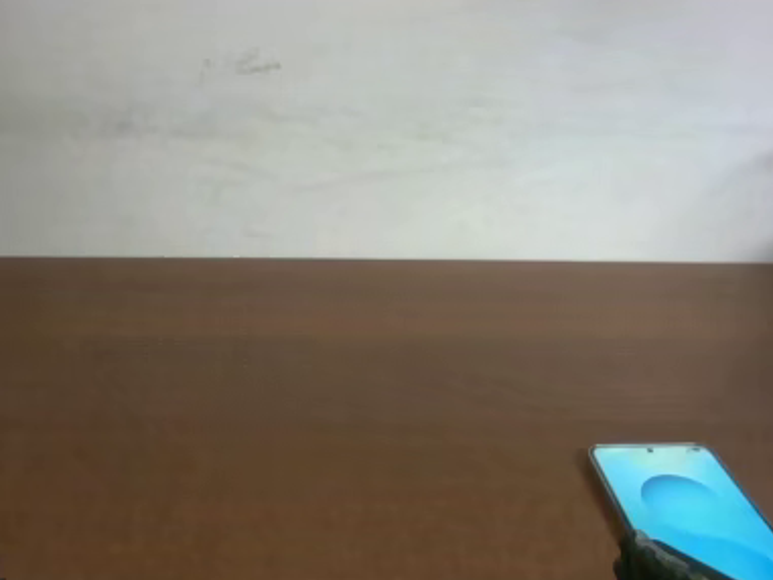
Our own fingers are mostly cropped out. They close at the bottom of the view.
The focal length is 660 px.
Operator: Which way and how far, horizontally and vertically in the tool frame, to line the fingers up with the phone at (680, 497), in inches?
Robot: 7.5 inches right, 5.9 inches down
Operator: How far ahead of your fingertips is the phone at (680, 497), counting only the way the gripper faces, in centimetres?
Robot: 19.9 centimetres
